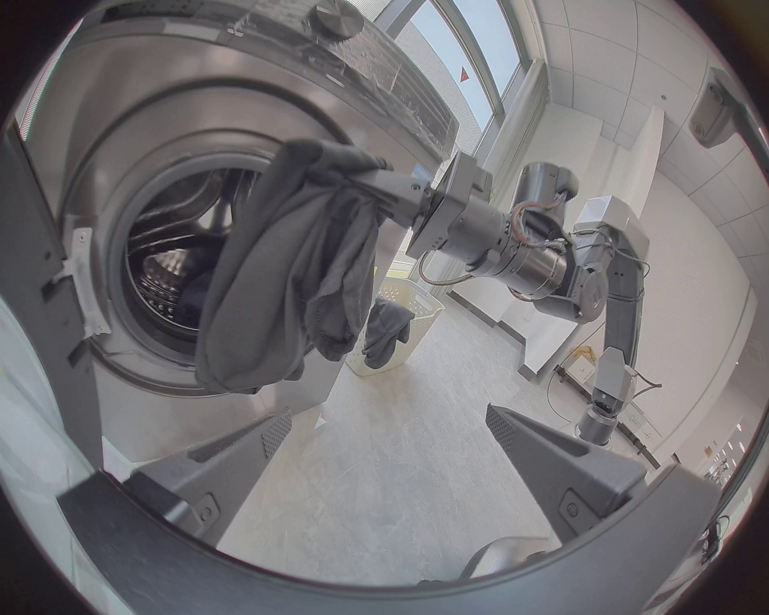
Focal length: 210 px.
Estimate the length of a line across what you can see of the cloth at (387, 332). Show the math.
Actual size ≈ 22.6 cm
Endpoints: (378, 368), (395, 302)
Apparent size = √((395 − 378)² + (368 − 302)²) = 68 px
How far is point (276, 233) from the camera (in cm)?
14.7
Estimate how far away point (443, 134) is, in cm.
28.8
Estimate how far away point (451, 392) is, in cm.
98.1
